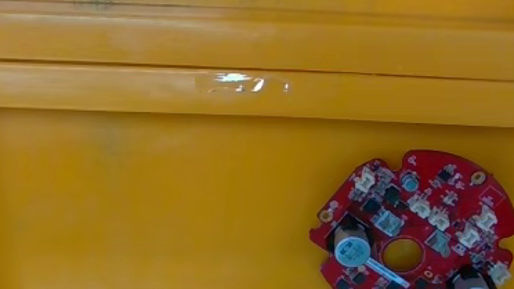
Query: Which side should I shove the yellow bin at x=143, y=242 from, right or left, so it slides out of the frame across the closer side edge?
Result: Right.
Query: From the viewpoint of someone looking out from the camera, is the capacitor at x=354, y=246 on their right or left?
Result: Right.
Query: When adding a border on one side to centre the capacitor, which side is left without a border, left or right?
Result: Left.
